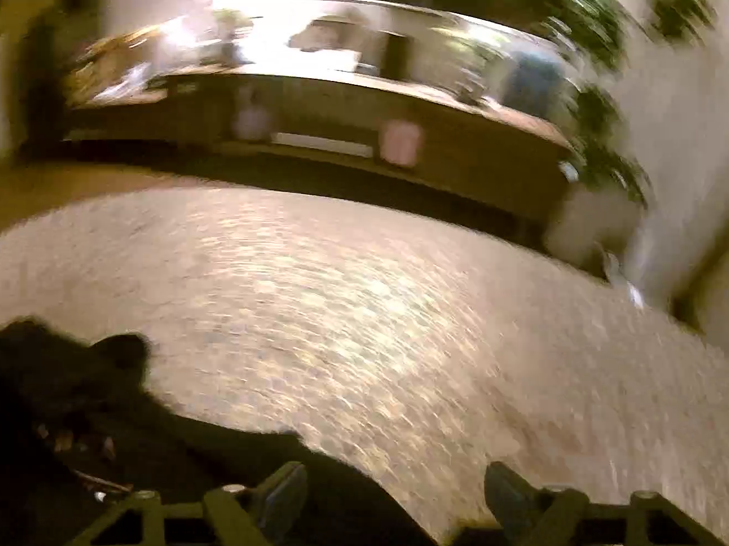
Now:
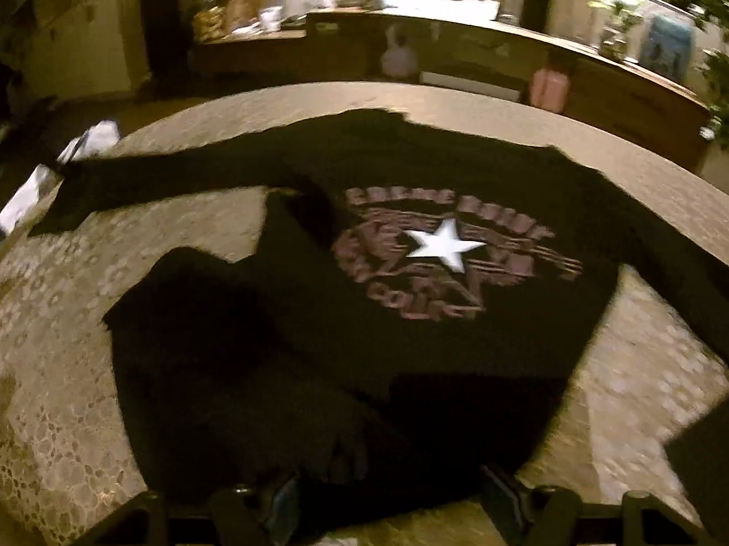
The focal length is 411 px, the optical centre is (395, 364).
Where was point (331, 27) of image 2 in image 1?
[190, 88]
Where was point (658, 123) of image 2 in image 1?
[517, 167]
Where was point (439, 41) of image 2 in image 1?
[292, 98]
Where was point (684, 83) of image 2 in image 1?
[549, 121]
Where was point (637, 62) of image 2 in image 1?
[499, 103]
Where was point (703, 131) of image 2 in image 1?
[566, 171]
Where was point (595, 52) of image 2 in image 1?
[453, 98]
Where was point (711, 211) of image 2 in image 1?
[544, 300]
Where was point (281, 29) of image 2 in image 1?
[145, 90]
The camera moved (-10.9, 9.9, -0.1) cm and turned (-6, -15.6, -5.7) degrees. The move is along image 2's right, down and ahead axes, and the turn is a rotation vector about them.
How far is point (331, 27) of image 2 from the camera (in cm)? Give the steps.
Match in image 1: (190, 88)
Lens distortion: too large to triangulate
Estimated depth: about 125.3 cm
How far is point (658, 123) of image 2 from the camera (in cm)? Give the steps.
Match in image 1: (517, 167)
Lens distortion: too large to triangulate
Estimated depth: about 101.7 cm
